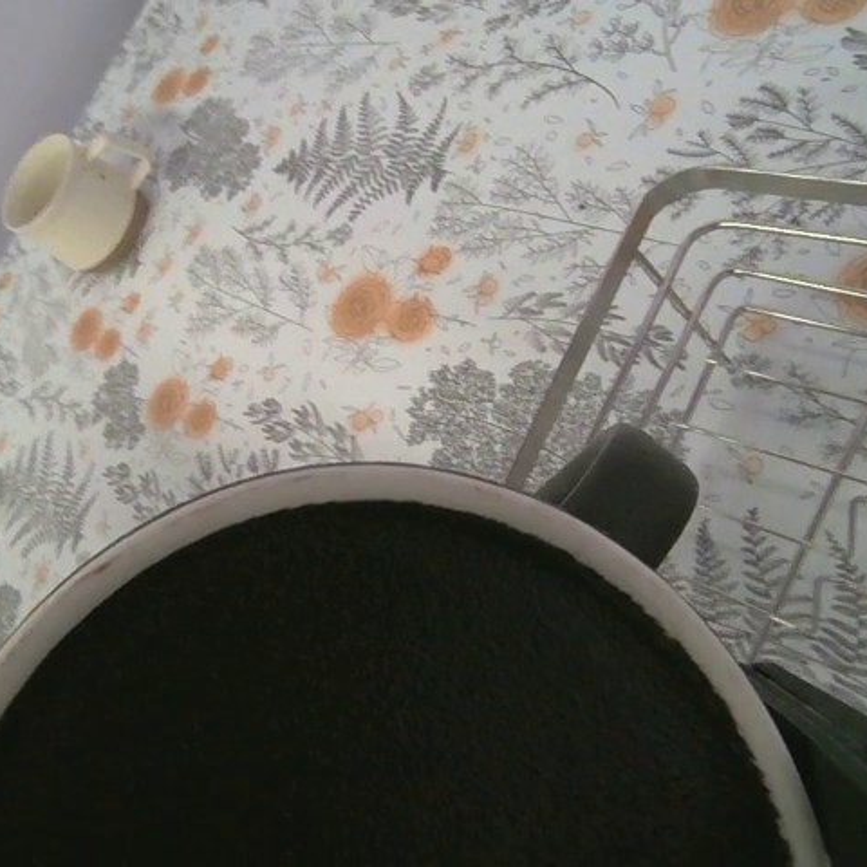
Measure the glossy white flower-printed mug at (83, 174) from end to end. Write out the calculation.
Real size: about 10.3 cm
Opposite edges: (45, 247), (106, 134)
Apparent size = sqrt((106 - 45)^2 + (247 - 134)^2) = 128 px
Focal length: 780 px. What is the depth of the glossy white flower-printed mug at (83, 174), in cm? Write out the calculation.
Depth = focal length * real size / apparent size = 780 * 10.3 / 128 = 62.8 cm
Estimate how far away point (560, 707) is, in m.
0.080
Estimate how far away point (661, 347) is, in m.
0.376
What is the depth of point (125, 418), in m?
0.598
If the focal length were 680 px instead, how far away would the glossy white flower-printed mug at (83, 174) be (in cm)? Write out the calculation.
Depth = focal length * real size / apparent size = 680 * 10.3 / 128 = 54.7 cm
